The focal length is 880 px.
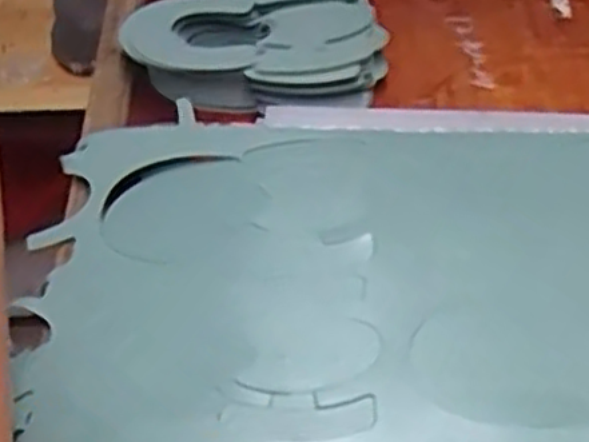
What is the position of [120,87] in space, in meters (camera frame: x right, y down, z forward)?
(-0.149, -0.114, 0.755)

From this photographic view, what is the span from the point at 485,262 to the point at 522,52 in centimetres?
28.6

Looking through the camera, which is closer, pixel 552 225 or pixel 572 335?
pixel 572 335

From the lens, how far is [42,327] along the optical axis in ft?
1.913

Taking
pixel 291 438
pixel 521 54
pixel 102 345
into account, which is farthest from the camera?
pixel 521 54

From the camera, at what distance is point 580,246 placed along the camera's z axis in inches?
23.82

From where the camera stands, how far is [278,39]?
2.412 ft

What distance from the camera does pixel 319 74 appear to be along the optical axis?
723mm

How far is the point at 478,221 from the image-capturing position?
0.622 metres

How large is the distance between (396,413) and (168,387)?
0.142 metres

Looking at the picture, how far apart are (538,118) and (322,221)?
203 millimetres

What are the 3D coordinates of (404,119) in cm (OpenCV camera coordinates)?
(8.6, -8.0, 69.0)

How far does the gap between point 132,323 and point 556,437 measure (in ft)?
0.911

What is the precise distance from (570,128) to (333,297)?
244 mm

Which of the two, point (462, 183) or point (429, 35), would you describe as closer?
point (462, 183)

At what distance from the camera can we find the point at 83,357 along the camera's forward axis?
0.569 meters

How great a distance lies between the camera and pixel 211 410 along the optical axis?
0.532 meters

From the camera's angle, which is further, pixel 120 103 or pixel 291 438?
pixel 120 103

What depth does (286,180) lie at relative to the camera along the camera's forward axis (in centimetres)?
64.6

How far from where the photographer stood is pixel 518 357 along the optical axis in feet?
1.806

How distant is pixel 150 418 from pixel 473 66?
44.7 cm

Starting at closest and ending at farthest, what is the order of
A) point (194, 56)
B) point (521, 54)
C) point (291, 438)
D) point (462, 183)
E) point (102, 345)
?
1. point (291, 438)
2. point (102, 345)
3. point (462, 183)
4. point (194, 56)
5. point (521, 54)

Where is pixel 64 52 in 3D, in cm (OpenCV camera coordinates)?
(-29.4, -21.5, 112.6)
